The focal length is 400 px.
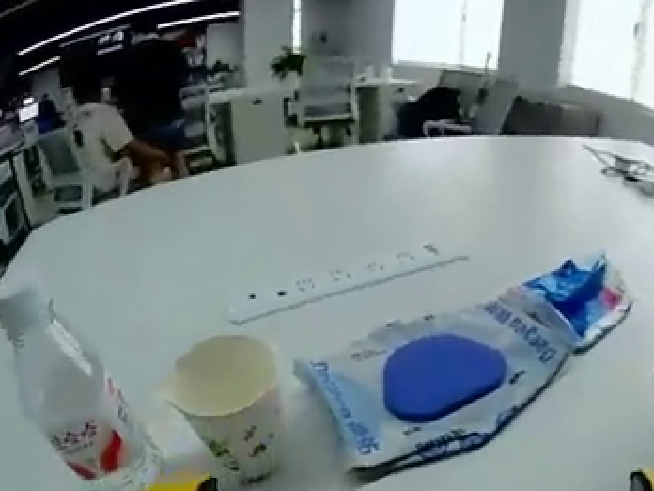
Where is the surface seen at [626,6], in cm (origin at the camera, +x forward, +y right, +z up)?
(163.3, 169.2, 163.2)

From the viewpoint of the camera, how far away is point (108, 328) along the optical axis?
40.8cm

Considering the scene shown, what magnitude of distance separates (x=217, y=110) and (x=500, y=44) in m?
2.248

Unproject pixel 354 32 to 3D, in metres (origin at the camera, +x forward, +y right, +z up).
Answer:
(4.815, 0.216, 2.864)

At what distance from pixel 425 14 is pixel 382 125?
156.5 cm

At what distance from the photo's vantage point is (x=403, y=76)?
399.7 cm

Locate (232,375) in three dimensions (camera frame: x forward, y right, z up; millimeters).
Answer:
(238, -62, -79)

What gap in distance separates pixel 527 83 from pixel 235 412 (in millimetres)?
3096

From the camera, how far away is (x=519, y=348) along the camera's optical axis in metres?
0.306

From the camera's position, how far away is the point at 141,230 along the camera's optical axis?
65.0cm

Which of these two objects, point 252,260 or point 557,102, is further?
point 557,102

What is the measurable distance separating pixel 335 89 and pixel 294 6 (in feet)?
9.971

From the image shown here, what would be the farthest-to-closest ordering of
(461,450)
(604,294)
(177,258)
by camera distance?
(177,258), (604,294), (461,450)

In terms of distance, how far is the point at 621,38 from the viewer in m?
1.755

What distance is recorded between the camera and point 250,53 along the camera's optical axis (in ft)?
16.727

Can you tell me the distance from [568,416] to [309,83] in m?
3.099

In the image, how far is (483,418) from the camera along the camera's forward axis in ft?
0.826

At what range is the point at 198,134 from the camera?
8.986 ft

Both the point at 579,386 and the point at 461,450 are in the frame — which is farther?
the point at 579,386

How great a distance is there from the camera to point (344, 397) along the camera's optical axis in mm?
274

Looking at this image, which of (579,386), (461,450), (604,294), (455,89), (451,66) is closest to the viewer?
(461,450)

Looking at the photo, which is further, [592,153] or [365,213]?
[592,153]

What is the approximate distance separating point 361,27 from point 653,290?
16.841 feet
